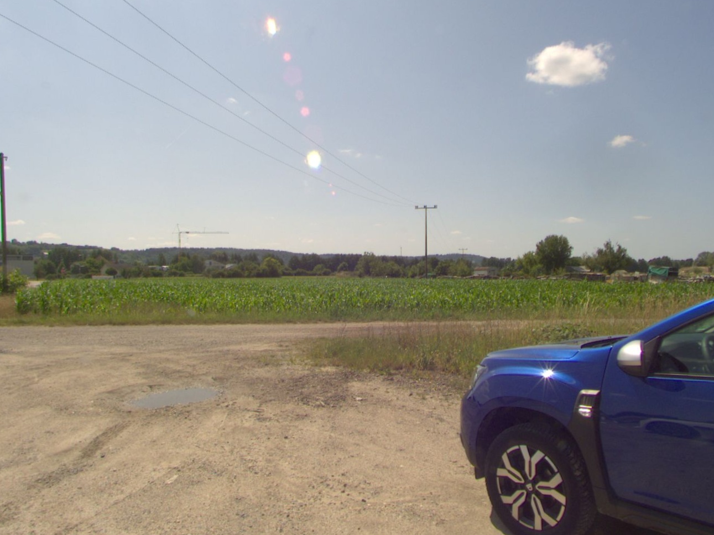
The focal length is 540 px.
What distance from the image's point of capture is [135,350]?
11.0m

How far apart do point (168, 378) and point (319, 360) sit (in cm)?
265

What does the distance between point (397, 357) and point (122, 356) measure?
5.13m

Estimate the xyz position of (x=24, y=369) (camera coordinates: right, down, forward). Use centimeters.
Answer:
(-534, 158, 872)

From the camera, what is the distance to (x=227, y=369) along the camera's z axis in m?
8.88

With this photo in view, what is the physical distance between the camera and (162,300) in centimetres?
2165

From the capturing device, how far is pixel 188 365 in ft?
30.2

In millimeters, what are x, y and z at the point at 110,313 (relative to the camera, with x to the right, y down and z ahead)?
(-7944, 1438, 17493)

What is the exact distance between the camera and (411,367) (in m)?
8.39

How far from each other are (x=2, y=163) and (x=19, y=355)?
27.2 meters

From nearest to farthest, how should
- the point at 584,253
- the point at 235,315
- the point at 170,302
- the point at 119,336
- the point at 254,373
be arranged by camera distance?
the point at 254,373 → the point at 119,336 → the point at 235,315 → the point at 170,302 → the point at 584,253

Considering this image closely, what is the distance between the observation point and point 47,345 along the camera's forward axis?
38.4ft

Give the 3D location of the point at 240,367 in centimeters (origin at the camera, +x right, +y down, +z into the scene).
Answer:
(-194, 162, 903)

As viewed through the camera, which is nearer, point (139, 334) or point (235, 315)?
point (139, 334)

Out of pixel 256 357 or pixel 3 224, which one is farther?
pixel 3 224

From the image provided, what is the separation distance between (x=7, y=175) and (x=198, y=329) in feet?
82.5

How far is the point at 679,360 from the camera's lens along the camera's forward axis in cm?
295

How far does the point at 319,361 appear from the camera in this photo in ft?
31.2

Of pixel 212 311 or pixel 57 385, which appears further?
pixel 212 311

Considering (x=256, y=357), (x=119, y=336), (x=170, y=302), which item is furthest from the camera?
(x=170, y=302)

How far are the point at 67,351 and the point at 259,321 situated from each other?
20.0ft

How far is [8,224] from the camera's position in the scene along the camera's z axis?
106 feet

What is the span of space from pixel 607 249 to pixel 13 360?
81902mm
